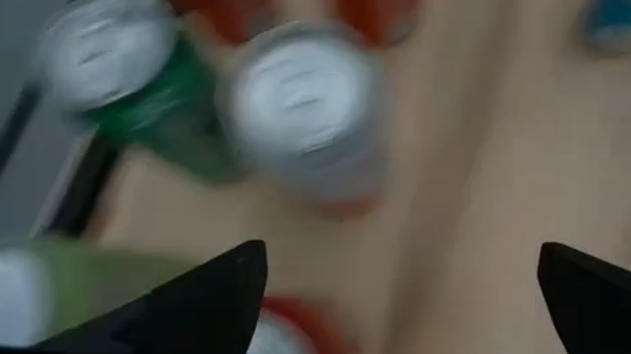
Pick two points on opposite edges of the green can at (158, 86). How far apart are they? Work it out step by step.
Physical span ~ 5.2 cm
Edge pixels: (101, 132), (197, 55)
Span in the image = sqrt((197 - 101)**2 + (132 - 55)**2) = 123 px
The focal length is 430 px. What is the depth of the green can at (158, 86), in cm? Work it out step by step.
Depth = focal length * physical span / span in the image = 430 * 5.2 / 123 = 18.2 cm
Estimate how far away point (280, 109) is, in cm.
15.9
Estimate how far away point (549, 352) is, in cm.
28.4
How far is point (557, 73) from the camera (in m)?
0.326
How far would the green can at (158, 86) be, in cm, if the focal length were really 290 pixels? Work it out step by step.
Depth = focal length * physical span / span in the image = 290 * 5.2 / 123 = 12.3 cm
